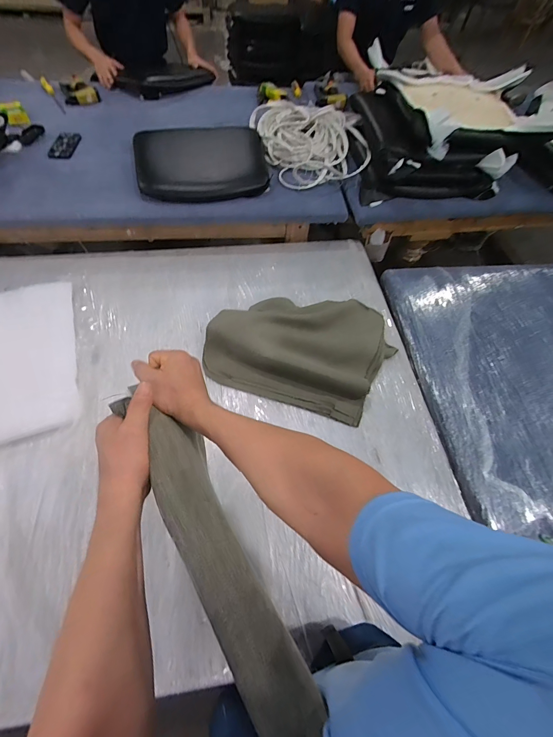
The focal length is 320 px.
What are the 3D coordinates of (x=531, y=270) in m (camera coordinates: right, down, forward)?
(0.935, -0.359, 1.172)

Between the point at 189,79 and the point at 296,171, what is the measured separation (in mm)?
861

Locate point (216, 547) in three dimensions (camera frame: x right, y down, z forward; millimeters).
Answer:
(-61, 181, 325)

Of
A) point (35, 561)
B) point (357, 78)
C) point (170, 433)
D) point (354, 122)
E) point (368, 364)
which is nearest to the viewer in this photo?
point (170, 433)

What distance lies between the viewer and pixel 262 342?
888 millimetres

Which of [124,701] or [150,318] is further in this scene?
[150,318]

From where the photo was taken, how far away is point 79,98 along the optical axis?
1.337 meters

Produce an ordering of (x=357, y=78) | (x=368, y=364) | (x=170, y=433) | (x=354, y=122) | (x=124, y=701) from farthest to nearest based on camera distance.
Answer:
1. (x=357, y=78)
2. (x=354, y=122)
3. (x=368, y=364)
4. (x=170, y=433)
5. (x=124, y=701)

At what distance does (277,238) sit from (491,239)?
5.531 ft

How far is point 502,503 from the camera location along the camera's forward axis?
2.477ft

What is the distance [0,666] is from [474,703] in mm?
843

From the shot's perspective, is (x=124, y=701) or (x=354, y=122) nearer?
(x=124, y=701)

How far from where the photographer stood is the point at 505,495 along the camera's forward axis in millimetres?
765

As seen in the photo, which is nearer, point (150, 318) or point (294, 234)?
point (150, 318)

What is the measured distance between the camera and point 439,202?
1.146 m

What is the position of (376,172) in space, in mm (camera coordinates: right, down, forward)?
(347, -679, 1111)

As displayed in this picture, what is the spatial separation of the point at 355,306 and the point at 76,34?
5.640 ft

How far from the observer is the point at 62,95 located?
1377 millimetres

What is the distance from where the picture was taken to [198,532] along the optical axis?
0.328m

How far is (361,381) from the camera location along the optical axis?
0.871 meters

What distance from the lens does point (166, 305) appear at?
102.4 centimetres

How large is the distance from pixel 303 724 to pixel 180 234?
1260mm

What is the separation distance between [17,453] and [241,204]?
1.011m
